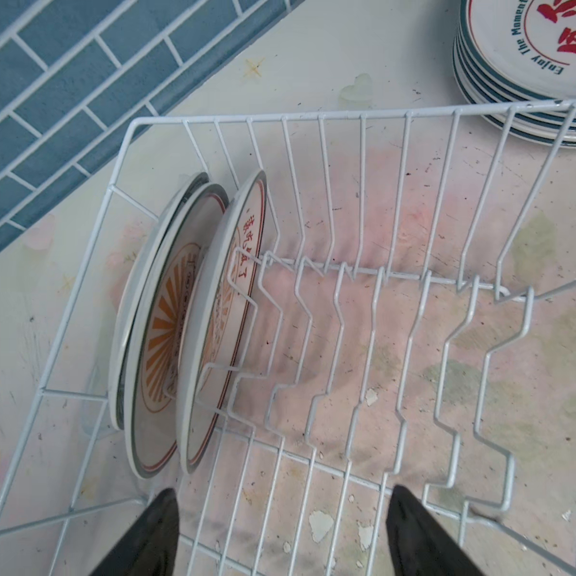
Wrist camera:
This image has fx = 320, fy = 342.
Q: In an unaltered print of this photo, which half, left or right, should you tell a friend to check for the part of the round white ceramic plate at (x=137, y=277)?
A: Left.
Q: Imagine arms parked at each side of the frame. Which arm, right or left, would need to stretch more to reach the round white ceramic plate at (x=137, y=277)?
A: Right.
